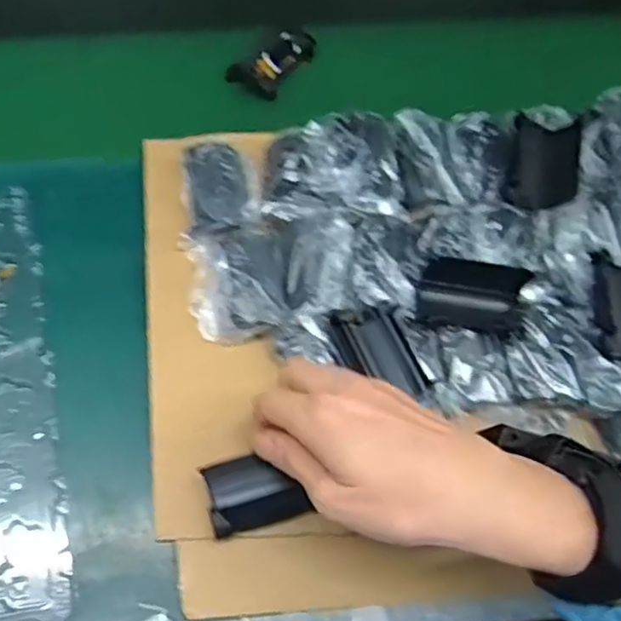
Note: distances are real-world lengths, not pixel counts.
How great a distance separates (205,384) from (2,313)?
0.150m

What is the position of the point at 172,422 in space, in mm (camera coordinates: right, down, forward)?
(-94, 76, 403)

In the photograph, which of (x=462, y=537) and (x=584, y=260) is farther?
(x=584, y=260)

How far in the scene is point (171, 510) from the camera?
1.247 ft

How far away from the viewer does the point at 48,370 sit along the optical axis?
395 mm

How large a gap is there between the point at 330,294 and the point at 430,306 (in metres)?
0.070

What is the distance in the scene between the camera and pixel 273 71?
0.541 meters

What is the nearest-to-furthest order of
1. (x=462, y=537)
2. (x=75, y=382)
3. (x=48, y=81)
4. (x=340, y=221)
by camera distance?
1. (x=462, y=537)
2. (x=75, y=382)
3. (x=340, y=221)
4. (x=48, y=81)

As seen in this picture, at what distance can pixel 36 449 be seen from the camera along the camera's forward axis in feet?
1.220

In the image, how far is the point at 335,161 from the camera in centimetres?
47.8

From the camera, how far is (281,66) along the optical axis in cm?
55.0

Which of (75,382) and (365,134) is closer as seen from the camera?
(75,382)

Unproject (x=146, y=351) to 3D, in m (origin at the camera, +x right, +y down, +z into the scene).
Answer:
(-0.114, 0.029, 0.415)

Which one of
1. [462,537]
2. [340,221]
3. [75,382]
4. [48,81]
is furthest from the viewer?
[48,81]

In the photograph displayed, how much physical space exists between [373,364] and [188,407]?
0.124 meters

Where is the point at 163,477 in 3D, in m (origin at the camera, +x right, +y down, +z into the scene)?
(-0.096, 0.109, 0.387)

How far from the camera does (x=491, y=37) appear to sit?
49.24 inches

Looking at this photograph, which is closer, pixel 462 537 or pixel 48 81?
pixel 462 537

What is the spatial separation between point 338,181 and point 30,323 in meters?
0.238

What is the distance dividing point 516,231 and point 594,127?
0.117 metres

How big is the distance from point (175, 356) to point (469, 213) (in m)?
0.236

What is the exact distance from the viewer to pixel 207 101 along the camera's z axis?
549mm

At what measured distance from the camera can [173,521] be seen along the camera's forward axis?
37.7 cm
